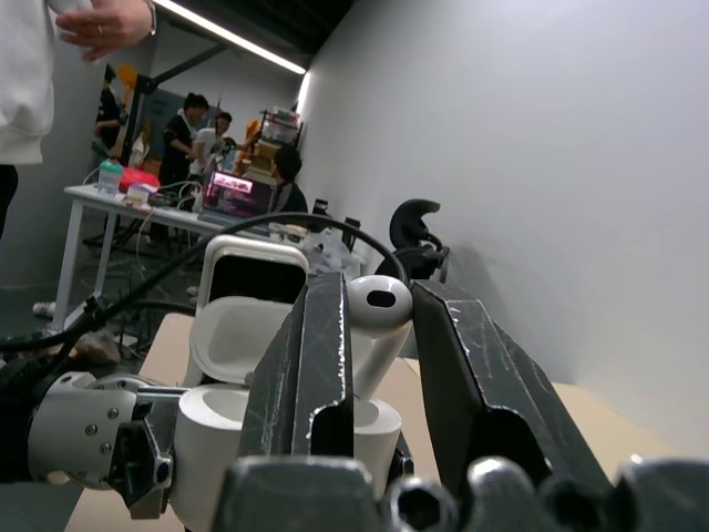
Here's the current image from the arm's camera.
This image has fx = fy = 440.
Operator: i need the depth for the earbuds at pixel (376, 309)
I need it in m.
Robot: 0.099
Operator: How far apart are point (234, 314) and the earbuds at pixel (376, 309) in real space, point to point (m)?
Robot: 0.097
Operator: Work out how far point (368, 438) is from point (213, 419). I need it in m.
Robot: 0.051
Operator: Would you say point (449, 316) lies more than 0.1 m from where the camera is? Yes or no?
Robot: no
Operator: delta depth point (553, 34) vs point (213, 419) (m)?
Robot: 1.013
